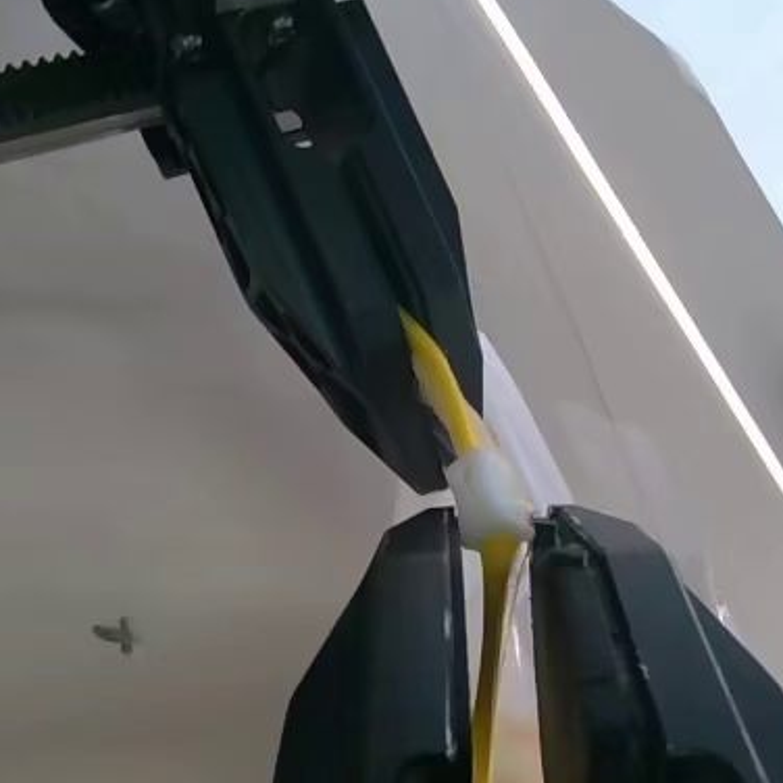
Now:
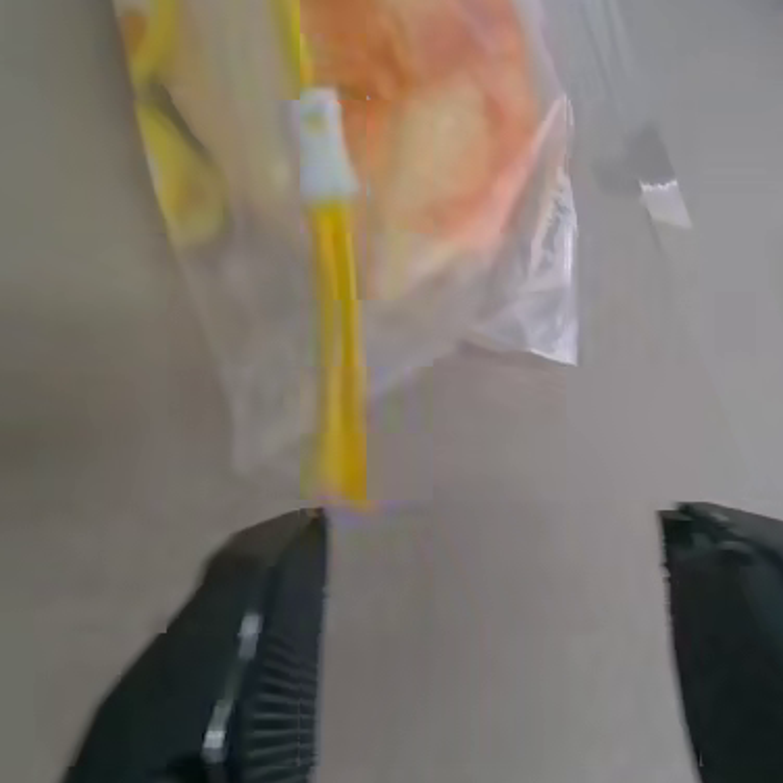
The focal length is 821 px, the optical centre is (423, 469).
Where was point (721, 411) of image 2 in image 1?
out of view
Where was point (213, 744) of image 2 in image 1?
on the gripper
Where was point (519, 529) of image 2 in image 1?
out of view
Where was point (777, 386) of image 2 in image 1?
out of view
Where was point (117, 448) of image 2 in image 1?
out of view
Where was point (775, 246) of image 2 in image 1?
out of view
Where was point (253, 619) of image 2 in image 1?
on the gripper
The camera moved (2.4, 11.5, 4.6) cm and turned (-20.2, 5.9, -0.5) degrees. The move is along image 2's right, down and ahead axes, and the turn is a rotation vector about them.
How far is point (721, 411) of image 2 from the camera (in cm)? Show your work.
In image 1: out of view, so can't triangulate
Depth ~ 26.9 cm
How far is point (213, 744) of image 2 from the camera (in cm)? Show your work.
In image 1: it moves with the camera, so can't triangulate
Depth ~ 6.2 cm
